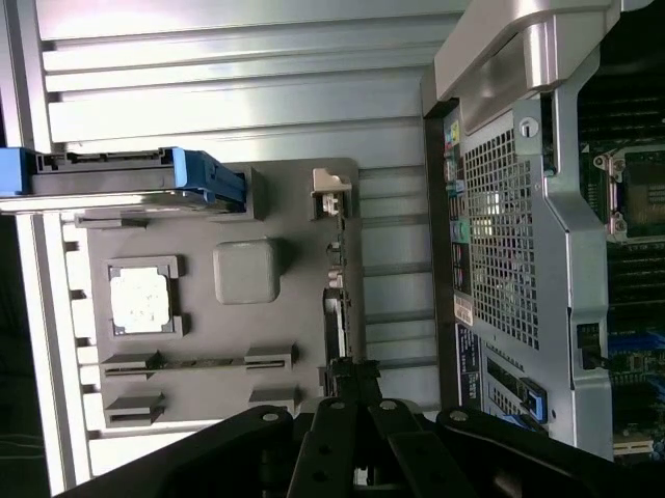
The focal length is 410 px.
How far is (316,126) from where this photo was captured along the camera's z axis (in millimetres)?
327

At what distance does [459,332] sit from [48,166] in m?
0.29

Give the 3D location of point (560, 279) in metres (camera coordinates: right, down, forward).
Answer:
(0.098, 0.011, 0.174)

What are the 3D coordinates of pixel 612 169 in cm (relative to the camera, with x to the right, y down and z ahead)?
(21.7, -6.5, 31.2)

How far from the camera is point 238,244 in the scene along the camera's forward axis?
0.620 feet

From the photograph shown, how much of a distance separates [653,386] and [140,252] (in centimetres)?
42.5

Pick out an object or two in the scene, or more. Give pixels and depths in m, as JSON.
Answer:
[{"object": "thin card", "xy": [335, 310], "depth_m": 0.257}]

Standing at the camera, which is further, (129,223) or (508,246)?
(129,223)

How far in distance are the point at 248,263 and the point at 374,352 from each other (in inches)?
7.32

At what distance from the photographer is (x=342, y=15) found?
12.67 inches

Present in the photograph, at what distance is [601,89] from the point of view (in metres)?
0.31

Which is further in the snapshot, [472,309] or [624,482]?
[472,309]

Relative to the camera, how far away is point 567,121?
179 millimetres

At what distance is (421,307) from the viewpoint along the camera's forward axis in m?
0.34

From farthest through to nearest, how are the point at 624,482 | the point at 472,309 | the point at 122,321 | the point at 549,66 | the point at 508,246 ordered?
the point at 122,321
the point at 472,309
the point at 508,246
the point at 549,66
the point at 624,482

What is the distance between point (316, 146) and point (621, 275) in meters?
0.26

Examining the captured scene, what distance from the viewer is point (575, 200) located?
0.18 m

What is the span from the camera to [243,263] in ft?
0.62
